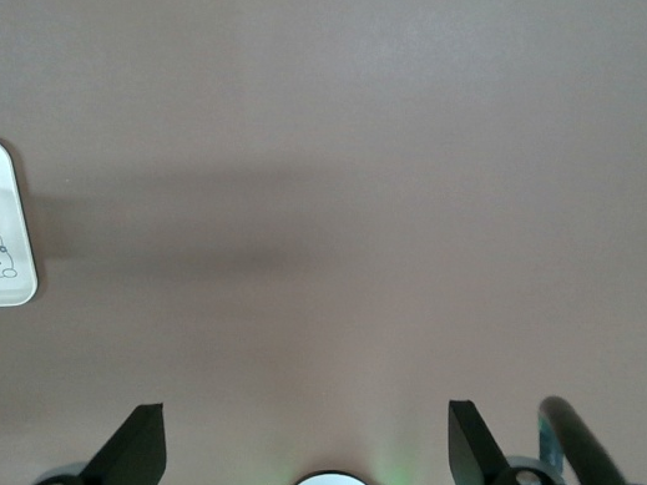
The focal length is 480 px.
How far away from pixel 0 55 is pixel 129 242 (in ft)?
0.841

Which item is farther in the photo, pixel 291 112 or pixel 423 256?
pixel 423 256

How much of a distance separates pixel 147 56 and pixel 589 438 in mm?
569

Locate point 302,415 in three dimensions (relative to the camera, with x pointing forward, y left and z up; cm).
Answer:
(69.9, 3.0, -24.9)

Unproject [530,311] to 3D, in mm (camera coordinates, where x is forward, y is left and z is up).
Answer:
(641, -279, -92)

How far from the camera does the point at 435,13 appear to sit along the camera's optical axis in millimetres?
532

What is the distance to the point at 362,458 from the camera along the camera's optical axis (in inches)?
28.36

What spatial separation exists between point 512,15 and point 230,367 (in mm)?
570

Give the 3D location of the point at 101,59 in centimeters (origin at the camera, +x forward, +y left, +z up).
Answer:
(55.6, 25.6, 21.1)

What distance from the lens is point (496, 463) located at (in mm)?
114

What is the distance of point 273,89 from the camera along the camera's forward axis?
0.562m

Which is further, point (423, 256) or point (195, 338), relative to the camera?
point (195, 338)

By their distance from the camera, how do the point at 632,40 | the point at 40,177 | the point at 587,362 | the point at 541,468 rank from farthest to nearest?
the point at 587,362, the point at 40,177, the point at 632,40, the point at 541,468

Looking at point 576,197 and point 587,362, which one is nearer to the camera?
point 576,197

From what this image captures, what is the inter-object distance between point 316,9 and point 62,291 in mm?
481

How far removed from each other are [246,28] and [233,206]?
0.209 metres

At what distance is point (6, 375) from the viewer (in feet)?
2.260

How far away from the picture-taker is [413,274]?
0.629 meters

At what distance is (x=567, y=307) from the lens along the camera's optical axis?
638mm

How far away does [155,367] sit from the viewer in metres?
0.679

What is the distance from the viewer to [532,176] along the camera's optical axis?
0.586 metres

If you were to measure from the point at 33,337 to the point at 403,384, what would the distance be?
1.688 feet

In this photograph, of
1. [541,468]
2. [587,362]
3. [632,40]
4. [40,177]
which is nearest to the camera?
[541,468]
